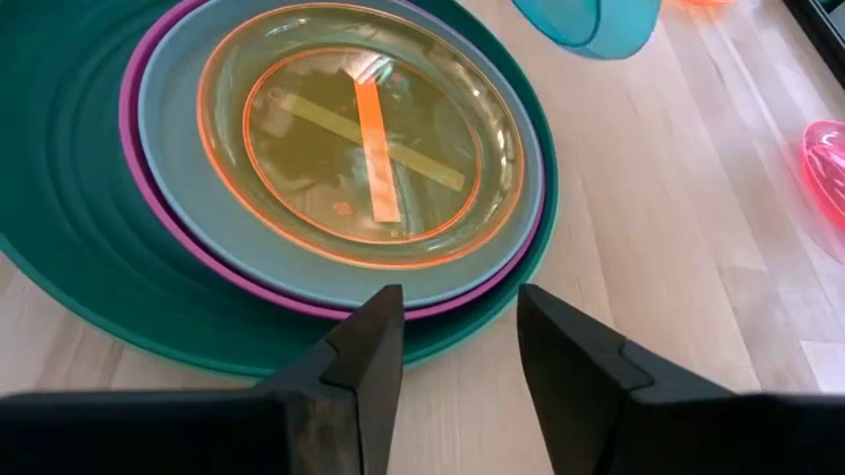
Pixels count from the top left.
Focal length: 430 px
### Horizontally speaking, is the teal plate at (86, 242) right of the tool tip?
no

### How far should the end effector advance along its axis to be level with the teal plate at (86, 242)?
48 millimeters from the fingertips.

